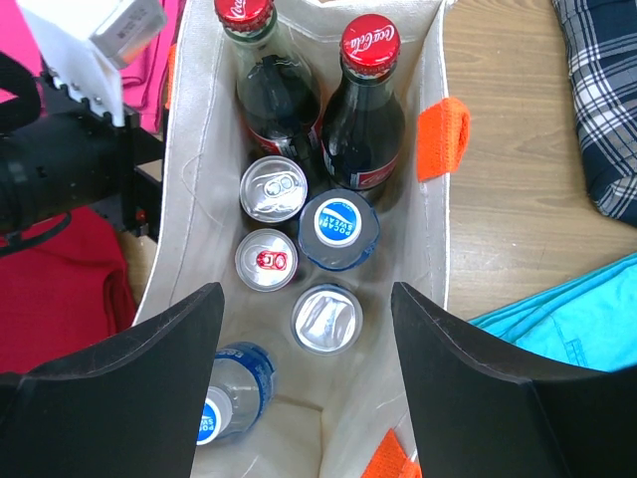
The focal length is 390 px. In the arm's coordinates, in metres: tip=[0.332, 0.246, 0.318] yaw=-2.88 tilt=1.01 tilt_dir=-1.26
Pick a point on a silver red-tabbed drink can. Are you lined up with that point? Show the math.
Silver red-tabbed drink can: pixel (266, 258)
Where the gripper would land if it went straight down: (330, 294)
Gap right in the picture ≈ -0.053 m
Gap up in the picture ≈ 0.030 m
Picture right, in the arm's axes = (cos(yaw), sin(yaw)) = (cos(-2.88), sin(-2.88)) = (-0.966, -0.259)
Picture up, in the arm's axes = (-sin(yaw), cos(yaw)) = (0.259, -0.966)
Move = gap right * picture right + gap up * picture up = -0.053 * (-0.966, -0.259) + 0.030 * (0.259, -0.966) = (0.059, -0.015) m
Target = tip + move = (0.332, 0.246) + (0.059, -0.015) = (0.391, 0.231) m
Length of the move = sqrt(0.059^2 + (-0.015)^2) = 0.061 m
Lined up (within 0.02 m)? 0.061 >= 0.02, so no
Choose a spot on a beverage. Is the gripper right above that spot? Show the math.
Beverage: pixel (339, 228)
Where the gripper would land if it went straight down: (330, 294)
Gap right in the picture ≈ 0.011 m
Gap up in the picture ≈ 0.041 m
Picture right, in the arm's axes = (cos(yaw), sin(yaw)) = (cos(-2.88), sin(-2.88)) = (-0.966, -0.259)
Picture up, in the arm's axes = (-sin(yaw), cos(yaw)) = (0.259, -0.966)
Move = gap right * picture right + gap up * picture up = 0.011 * (-0.966, -0.259) + 0.041 * (0.259, -0.966) = (0.000, -0.042) m
Target = tip + move = (0.332, 0.246) + (0.000, -0.042) = (0.332, 0.204) m
Length of the move = sqrt(0.000^2 + (-0.042)^2) = 0.042 m
Lined up (within 0.02 m)? 0.042 >= 0.02, so no
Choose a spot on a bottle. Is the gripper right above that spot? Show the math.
Bottle: pixel (363, 119)
Where the gripper would land if it went straight down: (330, 294)
Gap right in the picture ≈ 0.026 m
Gap up in the picture ≈ 0.101 m
Picture right, in the arm's axes = (cos(yaw), sin(yaw)) = (cos(-2.88), sin(-2.88)) = (-0.966, -0.259)
Picture up, in the arm's axes = (-sin(yaw), cos(yaw)) = (0.259, -0.966)
Move = gap right * picture right + gap up * picture up = 0.026 * (-0.966, -0.259) + 0.101 * (0.259, -0.966) = (0.001, -0.104) m
Target = tip + move = (0.332, 0.246) + (0.001, -0.104) = (0.333, 0.142) m
Length of the move = sqrt(0.001^2 + (-0.104)^2) = 0.104 m
Lined up (within 0.02 m)? 0.104 >= 0.02, so no
